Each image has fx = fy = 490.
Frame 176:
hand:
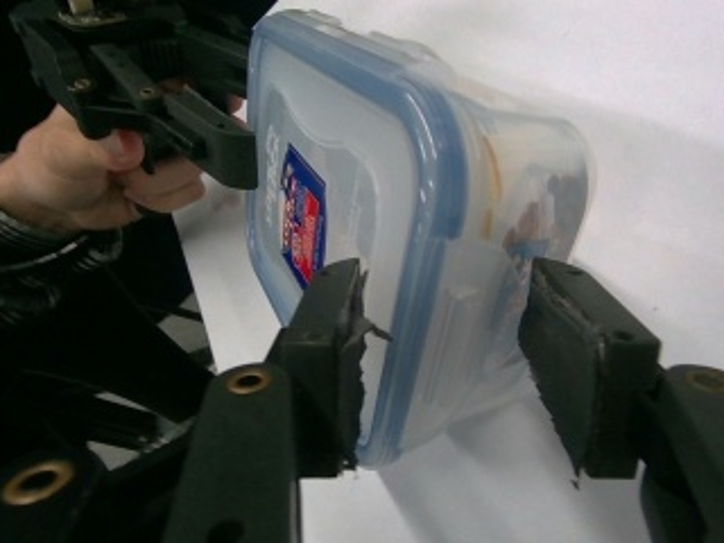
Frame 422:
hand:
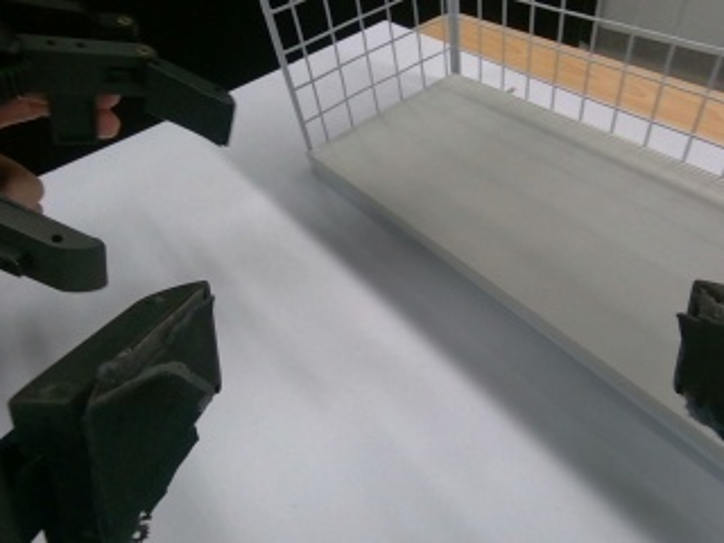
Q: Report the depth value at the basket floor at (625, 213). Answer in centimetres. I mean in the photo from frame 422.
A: Approx. 27.1 cm.
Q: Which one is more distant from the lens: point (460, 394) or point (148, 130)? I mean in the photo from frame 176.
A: Point (148, 130).
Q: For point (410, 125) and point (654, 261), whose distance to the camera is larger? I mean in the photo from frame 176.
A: Point (654, 261).
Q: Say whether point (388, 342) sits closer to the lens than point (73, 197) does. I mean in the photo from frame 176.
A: Yes.
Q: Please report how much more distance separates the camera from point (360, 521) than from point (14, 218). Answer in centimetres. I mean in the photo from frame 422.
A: Approx. 5.3 cm.
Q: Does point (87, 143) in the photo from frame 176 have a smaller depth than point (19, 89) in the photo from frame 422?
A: No.
